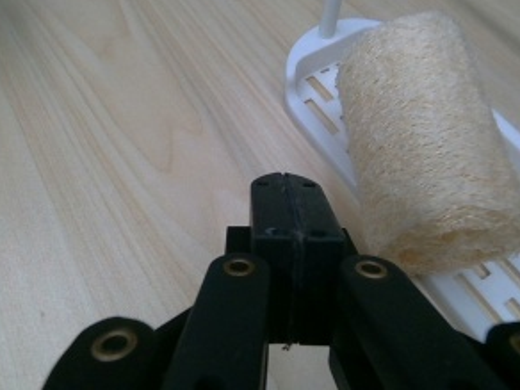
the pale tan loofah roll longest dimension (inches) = 3.3
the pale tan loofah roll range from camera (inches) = 4.2
